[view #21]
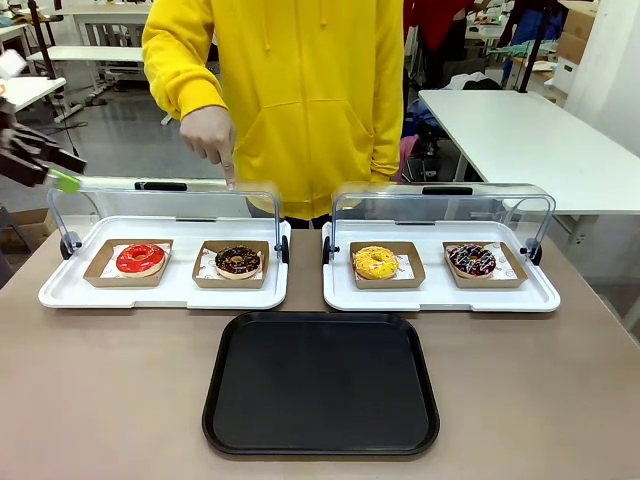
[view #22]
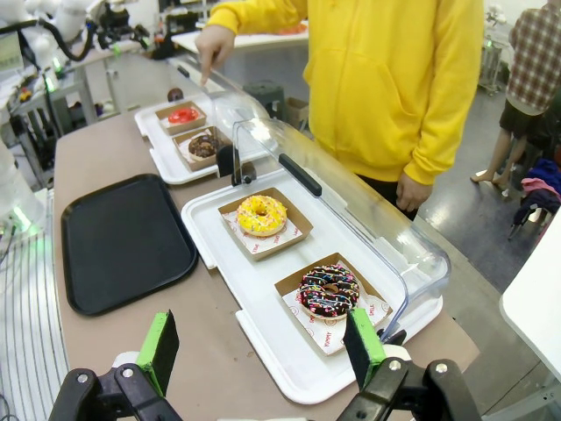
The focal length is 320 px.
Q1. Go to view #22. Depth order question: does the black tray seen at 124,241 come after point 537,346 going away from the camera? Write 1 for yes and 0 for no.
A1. 1

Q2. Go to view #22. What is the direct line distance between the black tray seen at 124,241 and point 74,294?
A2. about 5.9 inches

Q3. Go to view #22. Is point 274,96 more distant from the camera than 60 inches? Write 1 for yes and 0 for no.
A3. 1

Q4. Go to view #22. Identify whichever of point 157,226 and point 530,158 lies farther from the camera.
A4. point 530,158

